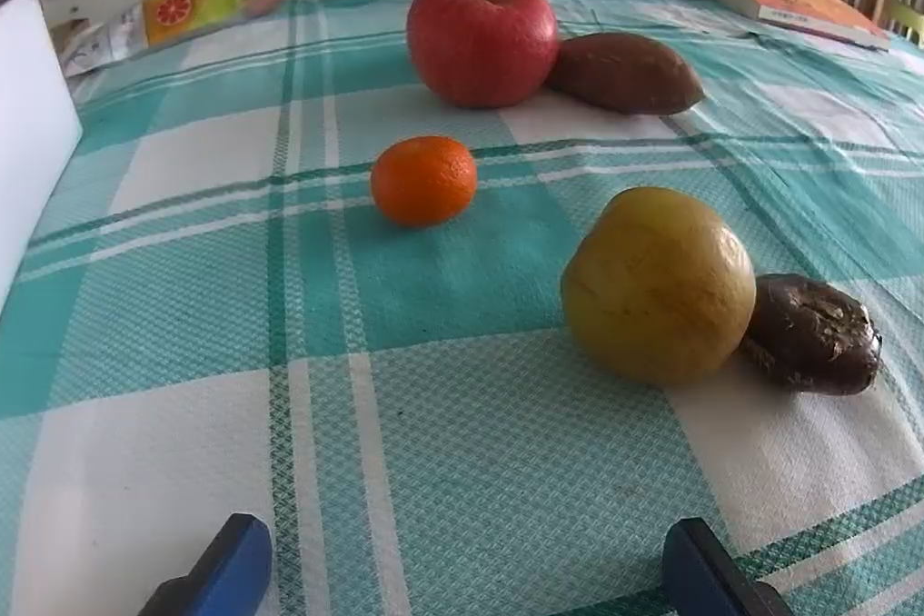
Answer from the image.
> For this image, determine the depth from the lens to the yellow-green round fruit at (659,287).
11.3 cm
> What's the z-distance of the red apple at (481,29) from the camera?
19.5 cm
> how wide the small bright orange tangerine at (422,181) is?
3.4 cm
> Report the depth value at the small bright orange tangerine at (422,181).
16.5 cm
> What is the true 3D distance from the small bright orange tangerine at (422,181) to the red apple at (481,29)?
8.7 cm
